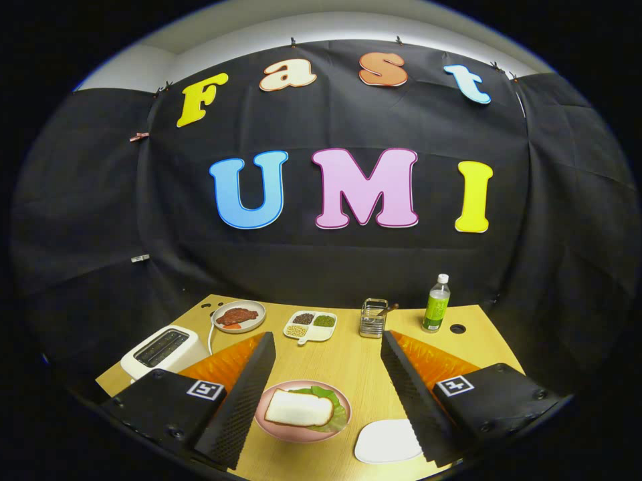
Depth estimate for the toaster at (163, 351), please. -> about 32 centimeters
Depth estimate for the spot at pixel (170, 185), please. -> about 83 centimeters
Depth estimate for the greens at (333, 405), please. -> about 32 centimeters
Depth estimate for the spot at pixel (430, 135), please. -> about 60 centimeters
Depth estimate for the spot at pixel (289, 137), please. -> about 69 centimeters
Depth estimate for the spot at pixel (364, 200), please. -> about 72 centimeters
